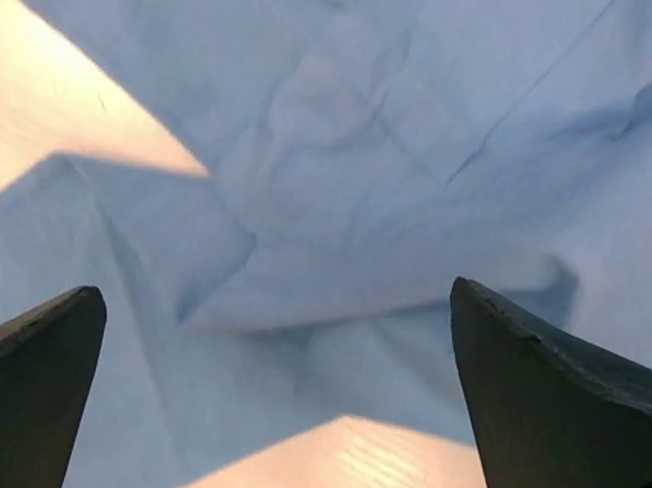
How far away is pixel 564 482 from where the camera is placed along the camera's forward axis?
0.089 m

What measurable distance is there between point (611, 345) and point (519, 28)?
0.482 ft

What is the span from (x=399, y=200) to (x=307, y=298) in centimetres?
5.9

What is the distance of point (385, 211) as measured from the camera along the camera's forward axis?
0.874 ft

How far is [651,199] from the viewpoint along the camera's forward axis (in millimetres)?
272

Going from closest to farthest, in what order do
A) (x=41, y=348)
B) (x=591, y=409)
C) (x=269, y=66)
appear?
(x=591, y=409)
(x=41, y=348)
(x=269, y=66)

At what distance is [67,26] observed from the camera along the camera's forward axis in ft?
0.833

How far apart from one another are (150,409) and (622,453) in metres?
0.232

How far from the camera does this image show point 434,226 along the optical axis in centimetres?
26.8

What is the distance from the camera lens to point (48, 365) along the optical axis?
11.4 cm

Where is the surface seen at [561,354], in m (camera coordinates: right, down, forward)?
(0.037, 0.017, 0.097)

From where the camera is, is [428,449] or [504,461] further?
[428,449]

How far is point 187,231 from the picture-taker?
0.261 meters

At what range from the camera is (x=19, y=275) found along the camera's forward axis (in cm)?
26.1

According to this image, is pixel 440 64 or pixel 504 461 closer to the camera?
pixel 504 461

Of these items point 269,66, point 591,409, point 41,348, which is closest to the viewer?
point 591,409

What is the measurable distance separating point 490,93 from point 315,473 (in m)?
0.187

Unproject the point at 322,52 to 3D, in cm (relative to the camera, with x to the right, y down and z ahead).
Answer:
(-0.1, -8.2, 25.7)

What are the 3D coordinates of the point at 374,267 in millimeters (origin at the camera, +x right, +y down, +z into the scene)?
(21, 10, 269)

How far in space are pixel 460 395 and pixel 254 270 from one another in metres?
0.108

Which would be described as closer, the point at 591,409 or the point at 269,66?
the point at 591,409

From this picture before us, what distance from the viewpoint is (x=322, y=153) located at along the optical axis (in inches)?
10.30

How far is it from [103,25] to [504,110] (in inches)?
7.05
